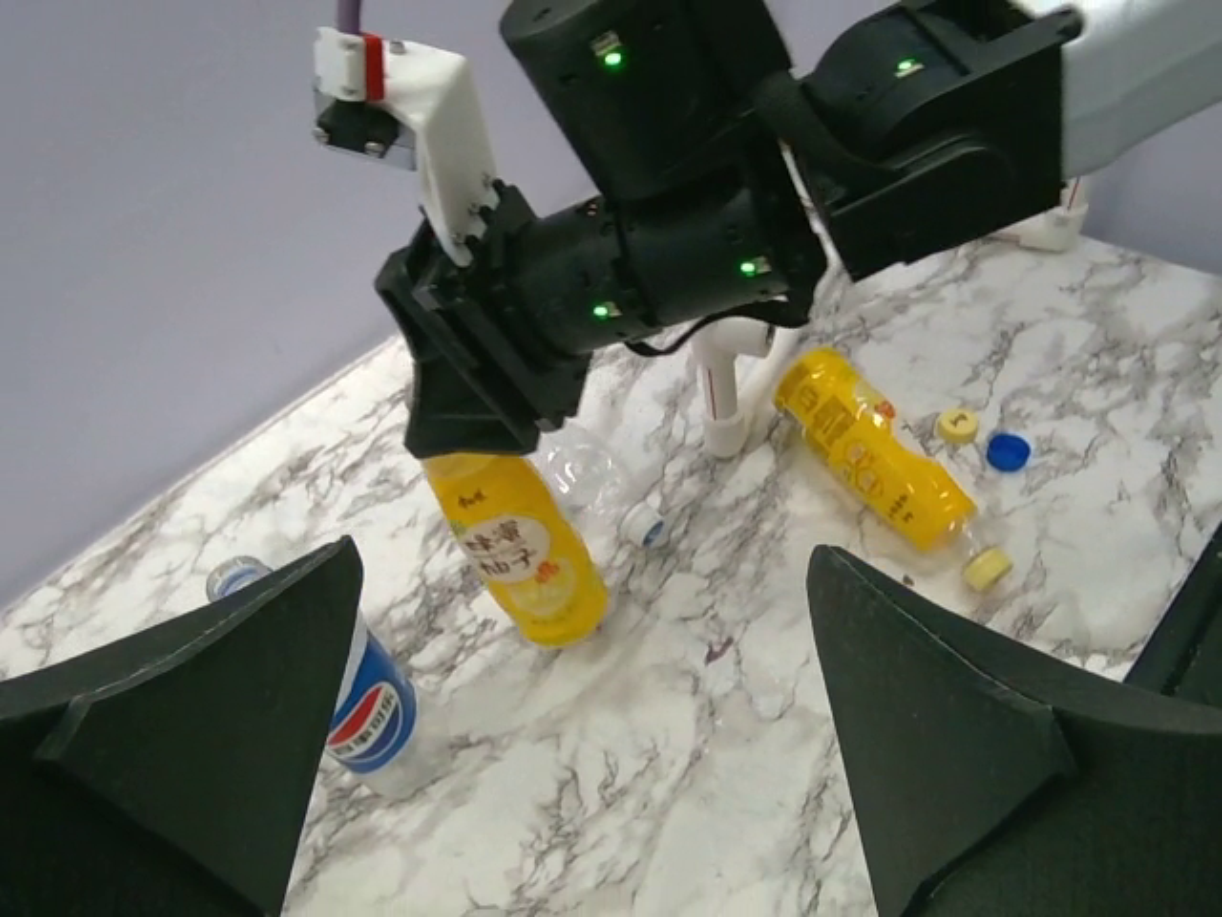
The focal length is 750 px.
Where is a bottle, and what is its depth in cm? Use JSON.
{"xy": [846, 421], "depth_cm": 55.9}
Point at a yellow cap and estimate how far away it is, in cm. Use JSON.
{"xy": [982, 574], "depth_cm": 50.5}
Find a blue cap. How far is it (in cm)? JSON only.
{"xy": [1007, 453], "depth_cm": 58.6}
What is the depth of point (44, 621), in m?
0.636
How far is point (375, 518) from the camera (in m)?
0.653
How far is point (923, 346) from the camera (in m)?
0.685
